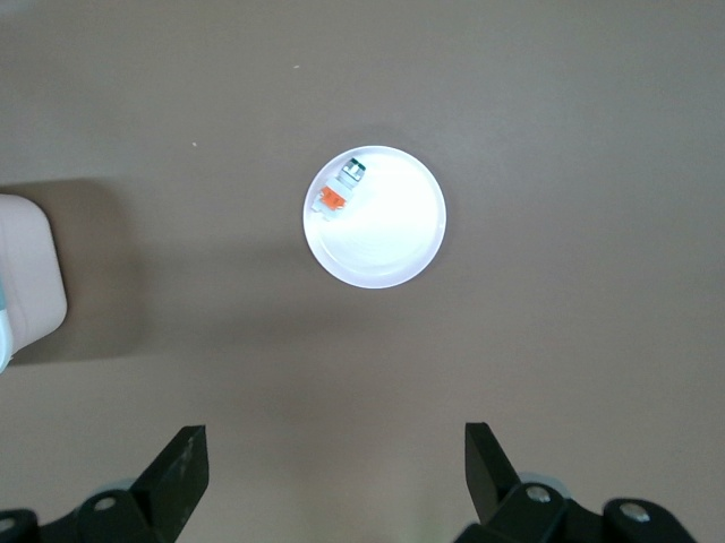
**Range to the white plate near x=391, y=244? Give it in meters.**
0.585

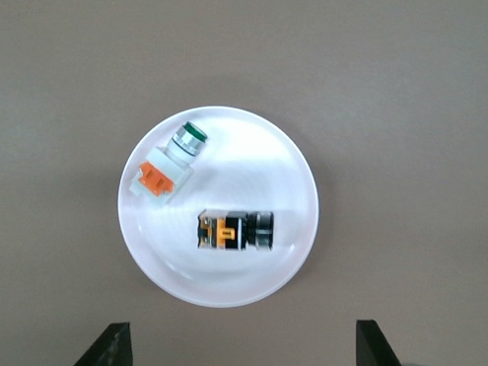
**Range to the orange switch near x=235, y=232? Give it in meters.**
0.330

